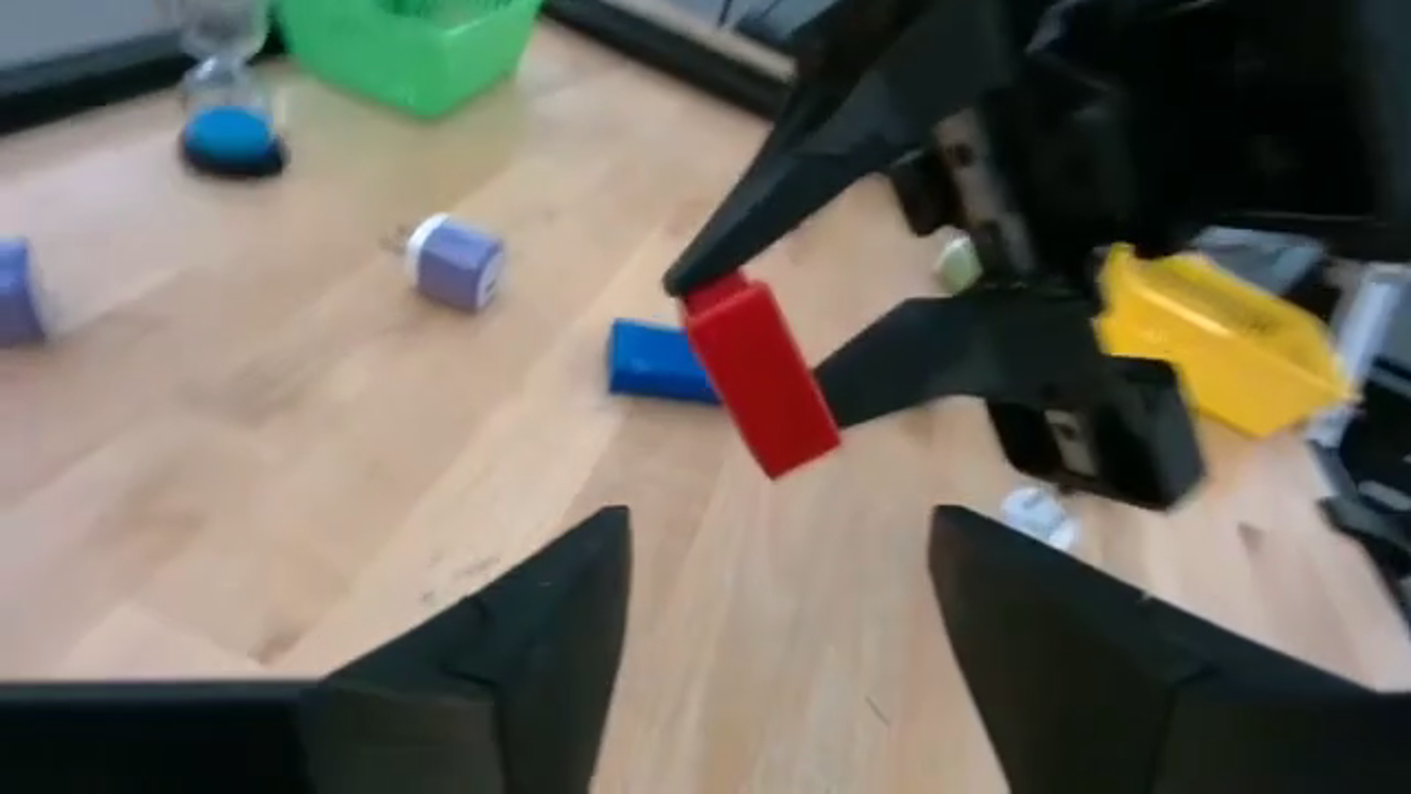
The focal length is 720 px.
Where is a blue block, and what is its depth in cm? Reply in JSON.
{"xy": [653, 367], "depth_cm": 31.6}
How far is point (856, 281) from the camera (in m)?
0.457
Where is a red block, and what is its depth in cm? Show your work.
Location: (737, 329)
Endpoints: (718, 393), (799, 353)
Span in the image = √((799 − 718)² + (393 − 353)²) = 90 px
True span ≈ 1.6 cm
Depth = focal length × true span / span in the image = 720 × 1.6 / 90 = 12.8 cm
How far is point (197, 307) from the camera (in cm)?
28.0
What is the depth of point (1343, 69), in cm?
11.6
